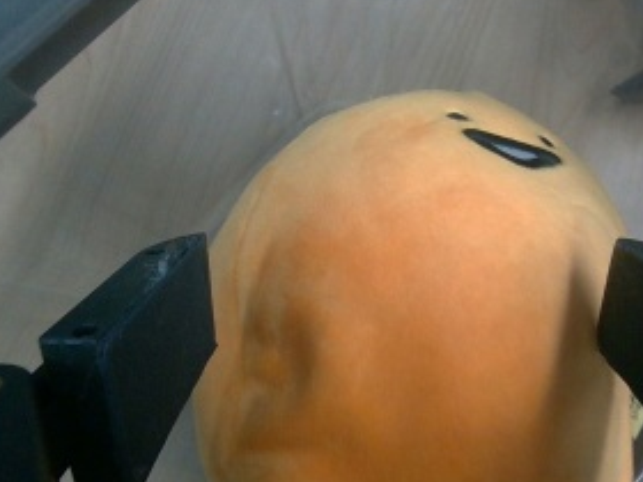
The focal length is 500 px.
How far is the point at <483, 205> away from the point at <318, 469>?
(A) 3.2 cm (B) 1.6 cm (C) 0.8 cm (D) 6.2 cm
(D)

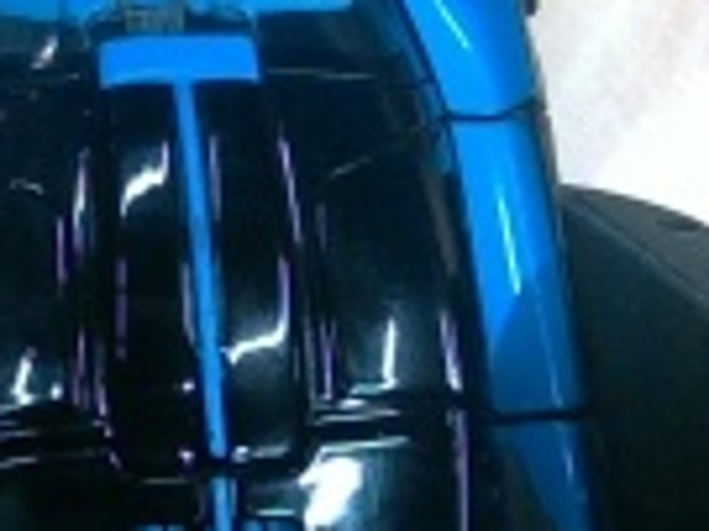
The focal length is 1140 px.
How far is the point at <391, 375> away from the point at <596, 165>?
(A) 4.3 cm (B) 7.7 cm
(B)

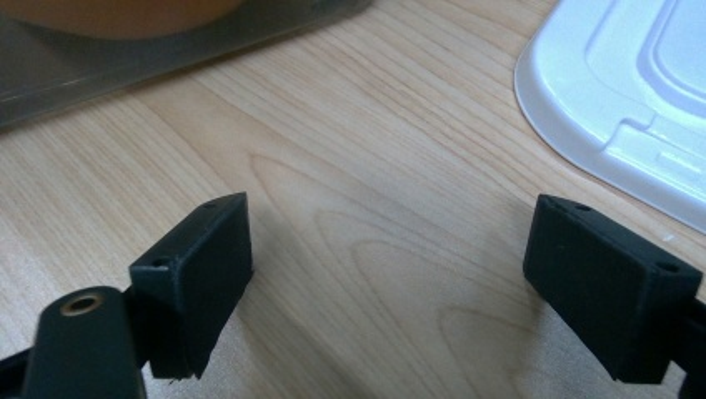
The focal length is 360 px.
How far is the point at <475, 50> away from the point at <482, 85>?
1.9 cm

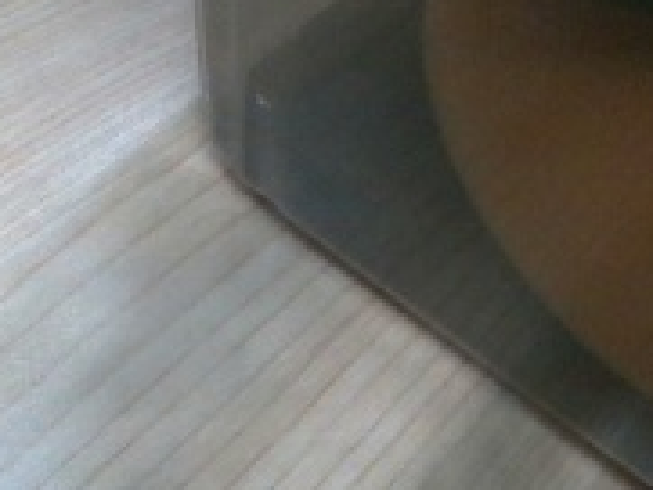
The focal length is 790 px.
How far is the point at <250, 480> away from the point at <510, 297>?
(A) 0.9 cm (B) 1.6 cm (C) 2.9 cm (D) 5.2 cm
(D)

